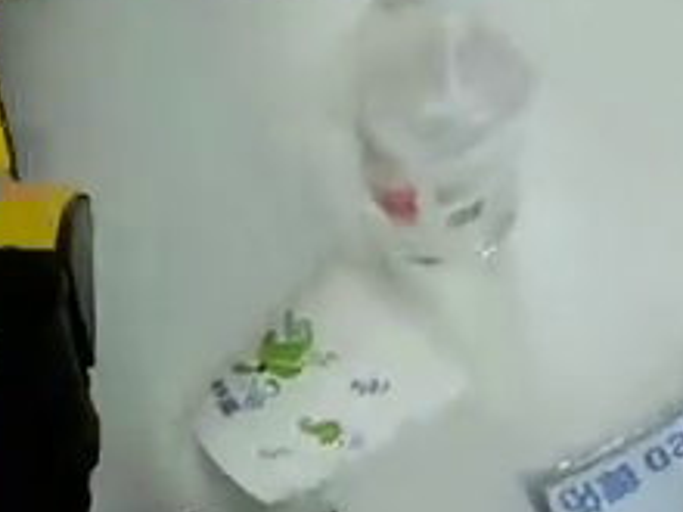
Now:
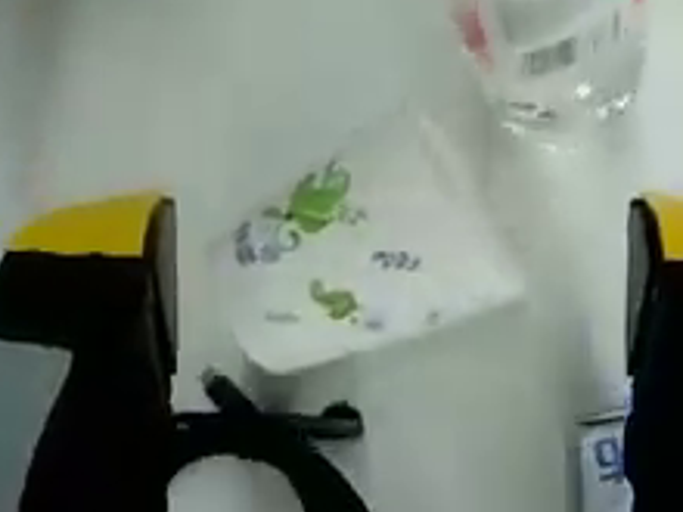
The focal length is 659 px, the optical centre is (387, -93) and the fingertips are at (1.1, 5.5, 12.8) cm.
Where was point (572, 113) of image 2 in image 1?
[459, 254]
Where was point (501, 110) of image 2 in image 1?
[395, 259]
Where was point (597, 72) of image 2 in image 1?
[491, 220]
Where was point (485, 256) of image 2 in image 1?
[440, 368]
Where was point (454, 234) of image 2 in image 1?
[414, 356]
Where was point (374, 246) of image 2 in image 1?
[349, 379]
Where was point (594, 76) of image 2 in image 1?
[489, 223]
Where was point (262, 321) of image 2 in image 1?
[255, 459]
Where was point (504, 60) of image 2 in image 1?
[433, 219]
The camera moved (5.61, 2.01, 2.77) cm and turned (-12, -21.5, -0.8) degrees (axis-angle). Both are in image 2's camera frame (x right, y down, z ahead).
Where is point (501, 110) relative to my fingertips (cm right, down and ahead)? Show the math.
In image 1: (395, 259)
Lens distortion: large, but it has little effect on this depth
Without the rotation = (395, 259) rotated by (12, 21.5, 0.8) degrees = (640, 117)
Shift in x = 640 − 501 = 139 px
Pixels from centre = 640 − 387 = 253 px
Depth = (focal length × move right − pixels from centre × move ahead) ÷ shift = (659 × 5.61 − 253 × 2.77) ÷ 139 = (3696.99 − 700.81) ÷ 139 = 2996.18 ÷ 139 = 21.6 cm
Right of the camera ≈ 3.9 cm
Down from the camera ≈ 7.0 cm
From the fingertips = (right, down, depth) − fingertips = (3.9, 7.0, 21.6) − (1.1, 5.5, 12.8) = (2.8, 1.5, 8.8) cm
Between the fingers? no
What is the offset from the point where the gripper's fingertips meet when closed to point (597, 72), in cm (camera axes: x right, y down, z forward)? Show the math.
In image 1: (491, 220)
Lens distortion: large, but it has little effect on this depth
Without the rotation = (491, 220) rotated by (12, 21.5, 0.8) degrees = (751, 96)
Shift in x = 751 − 597 = 154 px
Pixels from centre = 751 − 387 = 364 px
Depth = (focal length × move right − pixels from centre × move ahead) ÷ shift = (659 × 5.61 − 364 × 2.77) ÷ 154 = (3696.99 − 1008.28) ÷ 154 = 2688.71 ÷ 154 = 17.5 cm
Right of the camera ≈ 5.9 cm
Down from the camera ≈ 4.7 cm
From the fingertips = (right, down, depth) − fingertips = (5.9, 4.7, 17.5) − (1.1, 5.5, 12.8) = (4.8, -0.8, 4.7) cm
Between the fingers? no
